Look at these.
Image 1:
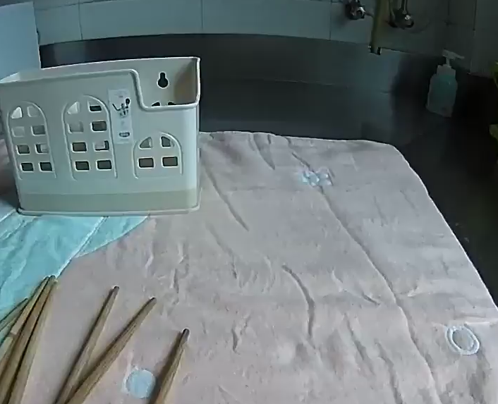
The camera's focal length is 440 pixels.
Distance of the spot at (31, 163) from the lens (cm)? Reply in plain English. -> The spot at (31, 163) lies at roughly 39 cm from the camera.
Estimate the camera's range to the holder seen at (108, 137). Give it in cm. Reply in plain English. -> Relative to the camera, the holder seen at (108, 137) sits at a depth of 38 cm.
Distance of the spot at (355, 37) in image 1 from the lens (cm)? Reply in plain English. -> From where the picture was taken, the spot at (355, 37) in image 1 is about 109 cm away.
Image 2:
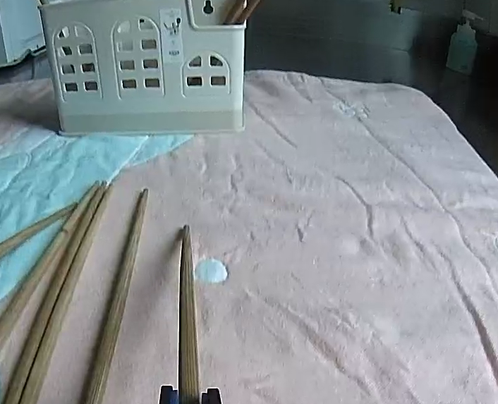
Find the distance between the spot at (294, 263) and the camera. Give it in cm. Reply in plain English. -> The photo places the spot at (294, 263) at a depth of 26 cm.
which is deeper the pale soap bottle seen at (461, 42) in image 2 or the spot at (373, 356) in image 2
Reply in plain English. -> Of the pale soap bottle seen at (461, 42) in image 2 and the spot at (373, 356) in image 2, the more remote from the camera is the pale soap bottle seen at (461, 42) in image 2.
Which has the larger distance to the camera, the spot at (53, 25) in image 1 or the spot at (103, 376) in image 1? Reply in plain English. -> Comparing how far the spot at (53, 25) in image 1 and the spot at (103, 376) in image 1 are from the camera, the farther is the spot at (53, 25) in image 1.
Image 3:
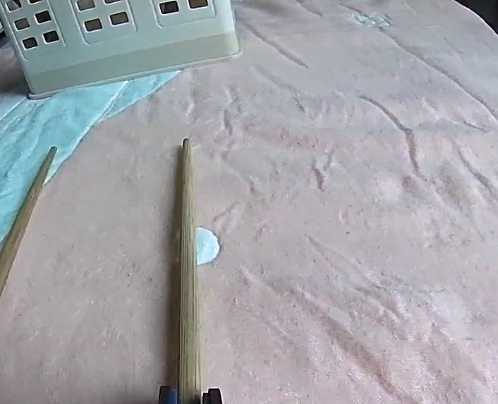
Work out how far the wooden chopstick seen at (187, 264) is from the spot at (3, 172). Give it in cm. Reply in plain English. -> Taking depth into account, the wooden chopstick seen at (187, 264) and the spot at (3, 172) are 17 cm apart.
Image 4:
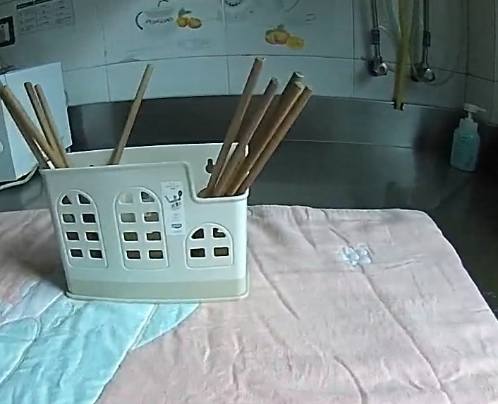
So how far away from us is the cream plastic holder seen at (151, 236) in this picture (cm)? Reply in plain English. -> The depth at the cream plastic holder seen at (151, 236) is 40 cm.
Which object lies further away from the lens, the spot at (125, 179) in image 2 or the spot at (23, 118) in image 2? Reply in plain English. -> Checking the spot at (125, 179) in image 2 against the spot at (23, 118) in image 2, the farther from the camera turns out to be the spot at (23, 118) in image 2.
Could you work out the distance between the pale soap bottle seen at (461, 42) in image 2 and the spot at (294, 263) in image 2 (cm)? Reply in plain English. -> The pale soap bottle seen at (461, 42) in image 2 and the spot at (294, 263) in image 2 sit about 94 cm from each other.
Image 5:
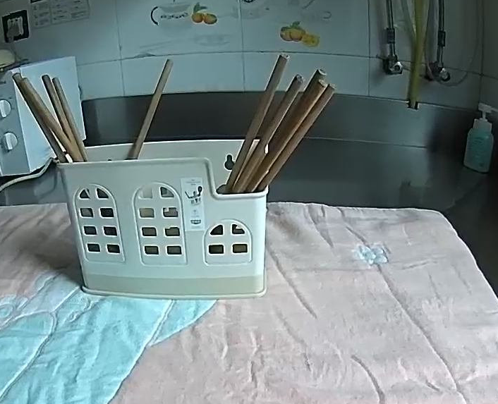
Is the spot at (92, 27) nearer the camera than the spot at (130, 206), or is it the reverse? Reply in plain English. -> From the camera's viewpoint, the closer of the spot at (92, 27) and the spot at (130, 206) is the spot at (130, 206).
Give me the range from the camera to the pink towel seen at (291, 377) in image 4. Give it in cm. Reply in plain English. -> The distance from the camera to the pink towel seen at (291, 377) in image 4 is 32 cm.
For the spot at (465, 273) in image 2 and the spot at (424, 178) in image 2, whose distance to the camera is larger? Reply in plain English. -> Between the spot at (465, 273) in image 2 and the spot at (424, 178) in image 2, the greater distance from the camera belongs to the spot at (424, 178) in image 2.
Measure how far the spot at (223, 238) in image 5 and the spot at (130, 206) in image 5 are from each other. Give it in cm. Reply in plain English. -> Measured in 3D, the distance from the spot at (223, 238) in image 5 to the spot at (130, 206) in image 5 is 9 cm.
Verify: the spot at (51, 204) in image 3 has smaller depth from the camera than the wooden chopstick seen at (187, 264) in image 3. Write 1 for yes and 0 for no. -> 0
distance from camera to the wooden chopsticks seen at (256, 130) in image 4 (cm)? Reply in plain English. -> The estimated depth of the wooden chopsticks seen at (256, 130) in image 4 from the camera is 36 cm.
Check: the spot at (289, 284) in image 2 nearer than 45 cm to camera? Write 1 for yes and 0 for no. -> 1
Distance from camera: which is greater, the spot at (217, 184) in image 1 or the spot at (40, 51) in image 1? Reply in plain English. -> Ranking the spot at (217, 184) in image 1 and the spot at (40, 51) in image 1 by depth, the farther comes out as the spot at (40, 51) in image 1.
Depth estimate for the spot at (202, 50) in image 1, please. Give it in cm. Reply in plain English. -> The depth of the spot at (202, 50) in image 1 is 110 cm.
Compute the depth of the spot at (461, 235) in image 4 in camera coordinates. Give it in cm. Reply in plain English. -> The estimated depth of the spot at (461, 235) in image 4 from the camera is 62 cm.
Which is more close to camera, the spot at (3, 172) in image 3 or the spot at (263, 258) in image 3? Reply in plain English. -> Of the two, the spot at (3, 172) in image 3 and the spot at (263, 258) in image 3, the one nearest the camera is the spot at (263, 258) in image 3.
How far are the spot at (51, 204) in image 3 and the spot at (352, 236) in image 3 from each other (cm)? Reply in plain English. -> Measured in 3D, the distance from the spot at (51, 204) in image 3 to the spot at (352, 236) in image 3 is 16 cm.
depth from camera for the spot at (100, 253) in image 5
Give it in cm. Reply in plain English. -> The depth at the spot at (100, 253) in image 5 is 41 cm.
